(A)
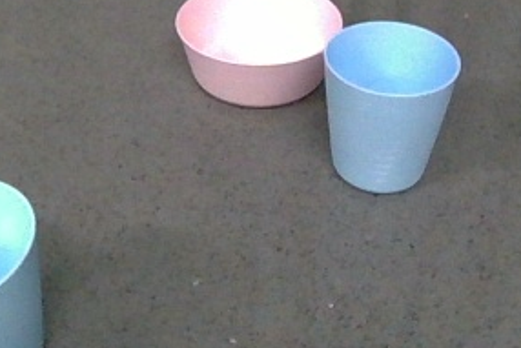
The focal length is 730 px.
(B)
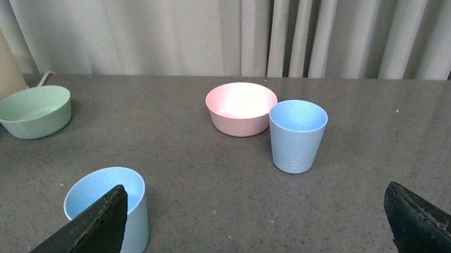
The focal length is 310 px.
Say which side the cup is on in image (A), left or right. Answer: right
